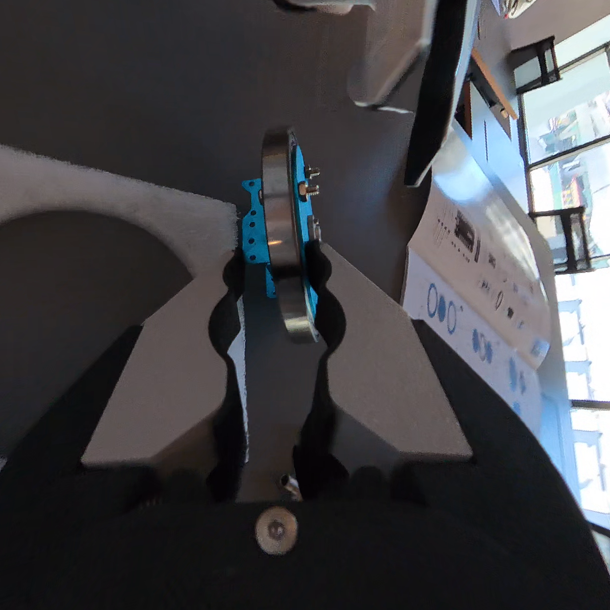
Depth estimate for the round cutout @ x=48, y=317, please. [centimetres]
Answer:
About 12.0 cm
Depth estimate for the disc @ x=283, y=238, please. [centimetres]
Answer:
About 12.0 cm
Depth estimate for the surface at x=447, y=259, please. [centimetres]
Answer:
About 33.3 cm
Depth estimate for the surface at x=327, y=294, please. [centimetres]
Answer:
About 10.6 cm
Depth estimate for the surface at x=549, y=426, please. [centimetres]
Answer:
About 47.2 cm
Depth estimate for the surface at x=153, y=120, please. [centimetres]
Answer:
About 15.7 cm
